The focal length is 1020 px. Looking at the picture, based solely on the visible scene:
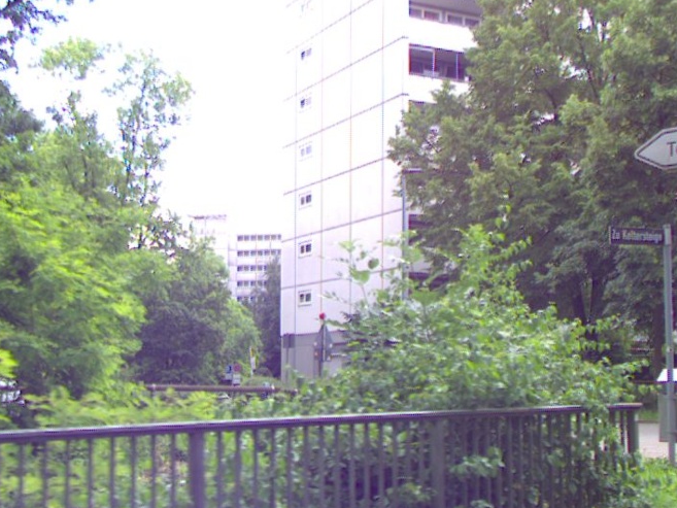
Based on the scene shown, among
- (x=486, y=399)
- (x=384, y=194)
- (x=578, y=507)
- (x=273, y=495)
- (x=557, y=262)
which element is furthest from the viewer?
(x=384, y=194)

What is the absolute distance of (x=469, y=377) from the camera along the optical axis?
6.87 meters

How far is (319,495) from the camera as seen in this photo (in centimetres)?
686

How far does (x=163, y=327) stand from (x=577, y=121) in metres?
45.4

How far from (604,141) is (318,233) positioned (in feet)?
88.6

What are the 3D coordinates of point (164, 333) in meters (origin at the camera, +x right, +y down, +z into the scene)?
(-13.25, 5.78, 76.45)

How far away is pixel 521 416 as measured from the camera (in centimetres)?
738

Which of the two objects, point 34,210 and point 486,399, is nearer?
point 486,399

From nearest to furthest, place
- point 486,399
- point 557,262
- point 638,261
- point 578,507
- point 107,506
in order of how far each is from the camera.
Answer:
point 486,399
point 578,507
point 107,506
point 638,261
point 557,262

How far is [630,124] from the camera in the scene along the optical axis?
109ft

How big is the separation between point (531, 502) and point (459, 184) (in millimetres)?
33672

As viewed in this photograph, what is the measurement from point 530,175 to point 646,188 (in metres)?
5.55

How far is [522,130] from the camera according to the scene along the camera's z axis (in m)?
37.0

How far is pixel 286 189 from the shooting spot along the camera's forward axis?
59027 mm

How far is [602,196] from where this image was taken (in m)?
30.5

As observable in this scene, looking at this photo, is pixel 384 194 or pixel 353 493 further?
pixel 384 194

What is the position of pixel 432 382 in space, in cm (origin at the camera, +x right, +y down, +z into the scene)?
(61, 83, 695)

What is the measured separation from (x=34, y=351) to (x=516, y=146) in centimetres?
2489

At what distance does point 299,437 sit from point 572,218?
2846cm

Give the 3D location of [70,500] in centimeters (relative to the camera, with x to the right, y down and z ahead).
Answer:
(-383, 340, 1412)

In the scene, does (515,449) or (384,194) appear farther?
(384,194)

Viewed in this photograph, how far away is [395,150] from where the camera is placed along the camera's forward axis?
42.1 meters

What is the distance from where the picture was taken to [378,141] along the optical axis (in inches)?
2017
